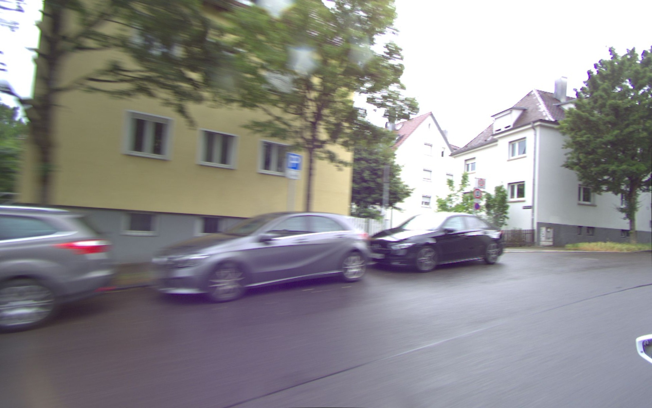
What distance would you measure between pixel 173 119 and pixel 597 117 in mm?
19626

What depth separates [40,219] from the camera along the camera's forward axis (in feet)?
13.7

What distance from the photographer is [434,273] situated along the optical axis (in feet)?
25.9

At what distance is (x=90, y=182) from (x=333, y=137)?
7.01 meters

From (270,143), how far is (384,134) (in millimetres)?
4113

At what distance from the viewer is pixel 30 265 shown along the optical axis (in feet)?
13.4

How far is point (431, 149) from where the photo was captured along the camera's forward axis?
38011mm

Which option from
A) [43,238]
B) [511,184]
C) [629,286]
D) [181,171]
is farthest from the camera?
[511,184]

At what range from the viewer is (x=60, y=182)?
29.0 feet

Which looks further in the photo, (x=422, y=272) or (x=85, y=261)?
(x=422, y=272)

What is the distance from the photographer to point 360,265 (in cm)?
701

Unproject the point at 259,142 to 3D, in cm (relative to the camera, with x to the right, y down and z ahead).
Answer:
(-243, -215, 1177)

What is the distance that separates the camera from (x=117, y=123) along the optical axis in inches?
375

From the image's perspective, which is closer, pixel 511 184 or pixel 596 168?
pixel 596 168

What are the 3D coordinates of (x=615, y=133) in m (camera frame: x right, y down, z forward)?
(14.25, -3.50, 16.61)

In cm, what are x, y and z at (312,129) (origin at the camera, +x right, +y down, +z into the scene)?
(-47, -211, 957)

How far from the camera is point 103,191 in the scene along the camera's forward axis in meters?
9.33

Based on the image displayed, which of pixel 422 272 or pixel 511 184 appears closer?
pixel 422 272

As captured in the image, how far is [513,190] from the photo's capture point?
22.7 m

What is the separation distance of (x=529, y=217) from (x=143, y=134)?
2149cm

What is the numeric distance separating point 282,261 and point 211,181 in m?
5.93

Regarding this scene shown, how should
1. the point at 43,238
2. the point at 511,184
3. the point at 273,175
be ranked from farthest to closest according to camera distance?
the point at 511,184 > the point at 273,175 > the point at 43,238

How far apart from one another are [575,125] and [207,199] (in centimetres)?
1876
